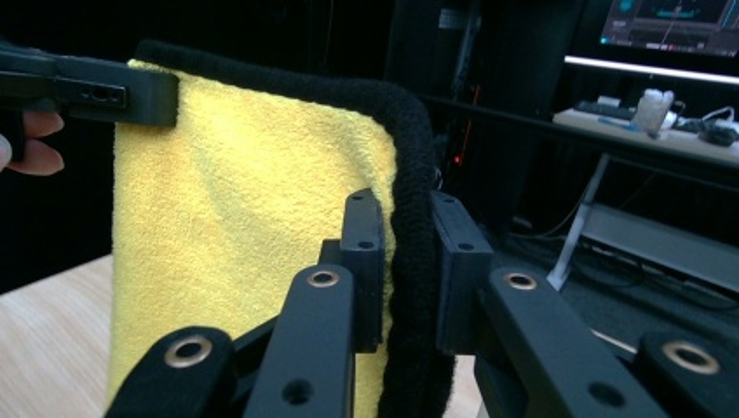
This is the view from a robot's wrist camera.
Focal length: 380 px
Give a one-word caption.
Towel
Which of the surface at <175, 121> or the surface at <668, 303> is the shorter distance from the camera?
surface at <175, 121>
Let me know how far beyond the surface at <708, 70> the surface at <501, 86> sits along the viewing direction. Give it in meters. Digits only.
0.5
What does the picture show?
A black gripper's jaws are at the edge of a yellow cloth with a black border, while another black device holds its top corner above a wooden table.
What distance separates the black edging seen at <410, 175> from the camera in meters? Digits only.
0.1
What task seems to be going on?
Handling a cloth with two grippers
